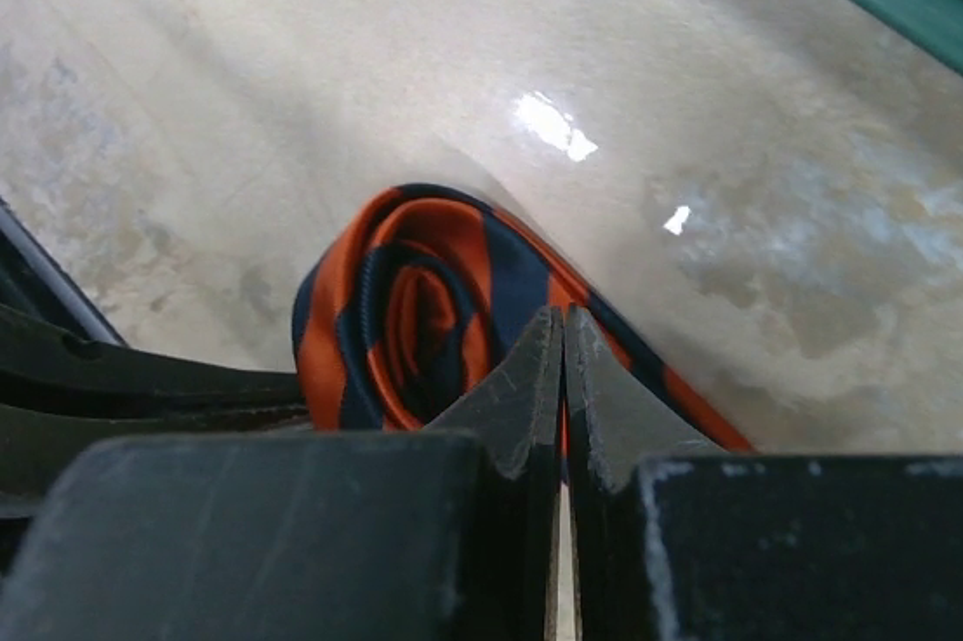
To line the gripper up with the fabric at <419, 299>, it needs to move 4 centimetres to the left.
